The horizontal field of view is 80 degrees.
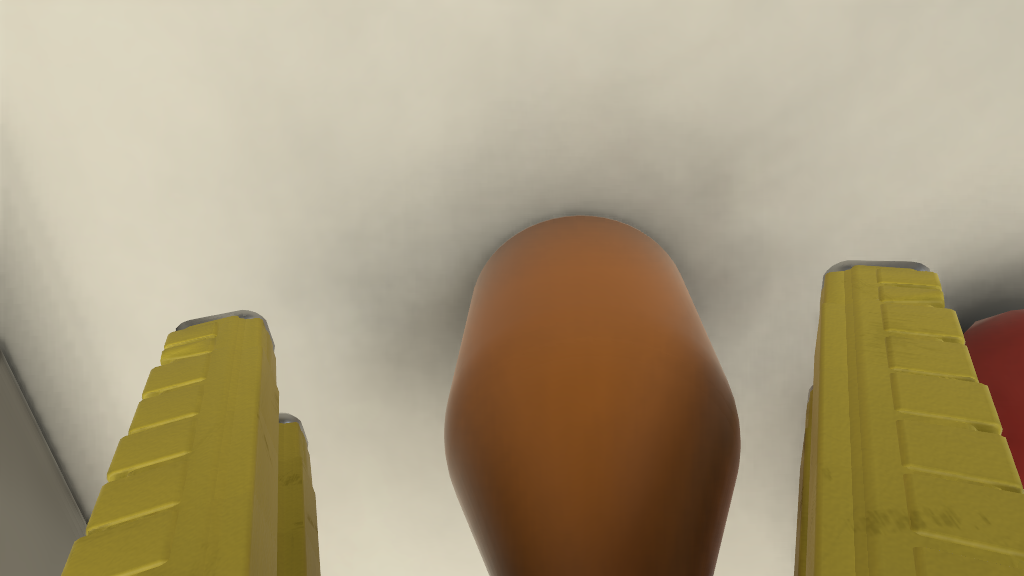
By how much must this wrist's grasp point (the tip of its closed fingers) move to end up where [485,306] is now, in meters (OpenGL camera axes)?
(-0.014, 0.014, -0.012)

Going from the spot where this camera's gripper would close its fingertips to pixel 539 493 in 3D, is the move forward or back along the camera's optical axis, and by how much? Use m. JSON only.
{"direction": "back", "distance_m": 0.038}

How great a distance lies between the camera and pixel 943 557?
64 millimetres

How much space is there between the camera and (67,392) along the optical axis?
231mm

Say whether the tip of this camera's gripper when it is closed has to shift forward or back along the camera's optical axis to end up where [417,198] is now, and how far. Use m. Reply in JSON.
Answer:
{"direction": "forward", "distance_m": 0.042}

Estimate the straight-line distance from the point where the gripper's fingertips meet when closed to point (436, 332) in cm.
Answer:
7.2

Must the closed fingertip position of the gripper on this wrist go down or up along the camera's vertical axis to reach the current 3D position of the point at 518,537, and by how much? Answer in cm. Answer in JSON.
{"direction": "down", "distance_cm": 2.5}

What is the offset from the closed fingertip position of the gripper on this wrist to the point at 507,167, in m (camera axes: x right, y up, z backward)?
(-0.008, 0.054, -0.037)

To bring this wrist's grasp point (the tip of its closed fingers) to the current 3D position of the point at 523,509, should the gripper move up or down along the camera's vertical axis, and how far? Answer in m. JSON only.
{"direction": "down", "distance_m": 0.021}

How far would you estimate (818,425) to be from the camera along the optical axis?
0.285 ft

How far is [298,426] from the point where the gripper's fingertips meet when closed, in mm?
62

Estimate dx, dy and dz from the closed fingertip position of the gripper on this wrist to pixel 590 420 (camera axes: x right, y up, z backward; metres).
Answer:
(0.008, -0.006, 0.033)

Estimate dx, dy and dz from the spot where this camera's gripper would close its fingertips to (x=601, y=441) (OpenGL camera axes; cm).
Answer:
(0.9, -0.9, 3.6)

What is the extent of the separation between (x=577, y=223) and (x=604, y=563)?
0.101 meters

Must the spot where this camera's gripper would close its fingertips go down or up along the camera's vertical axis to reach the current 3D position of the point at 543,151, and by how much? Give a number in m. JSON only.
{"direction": "up", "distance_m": 0.059}

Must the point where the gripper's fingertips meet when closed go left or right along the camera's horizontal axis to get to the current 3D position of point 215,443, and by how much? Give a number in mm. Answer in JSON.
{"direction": "left", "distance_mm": 54}

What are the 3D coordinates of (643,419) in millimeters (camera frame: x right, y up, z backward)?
(24, -24, -113)

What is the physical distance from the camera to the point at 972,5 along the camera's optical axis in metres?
0.156

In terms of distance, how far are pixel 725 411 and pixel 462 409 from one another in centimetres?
5.6
